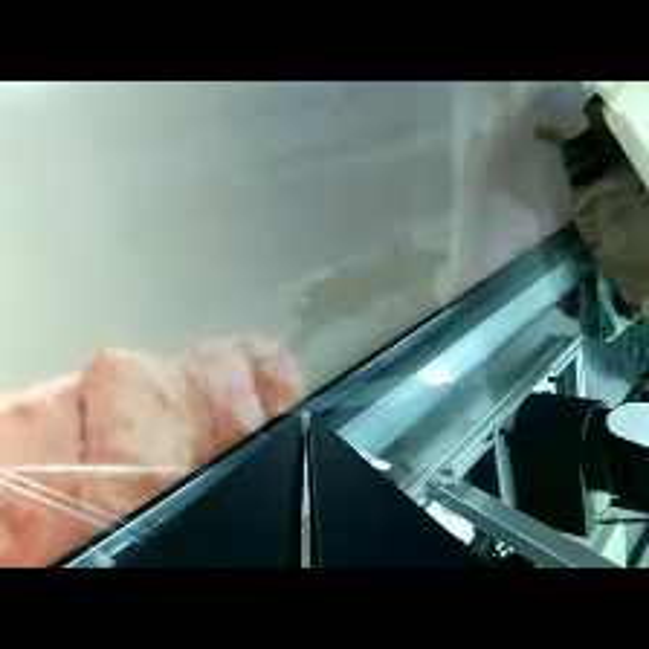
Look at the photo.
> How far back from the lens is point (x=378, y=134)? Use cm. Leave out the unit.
55.2
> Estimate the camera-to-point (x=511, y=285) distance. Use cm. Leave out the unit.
75.0
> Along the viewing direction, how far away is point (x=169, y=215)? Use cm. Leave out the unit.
40.5
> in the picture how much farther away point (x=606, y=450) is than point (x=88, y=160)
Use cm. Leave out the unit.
29.8
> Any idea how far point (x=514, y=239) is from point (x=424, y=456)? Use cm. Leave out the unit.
27.6
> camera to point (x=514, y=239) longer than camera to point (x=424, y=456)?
Yes.
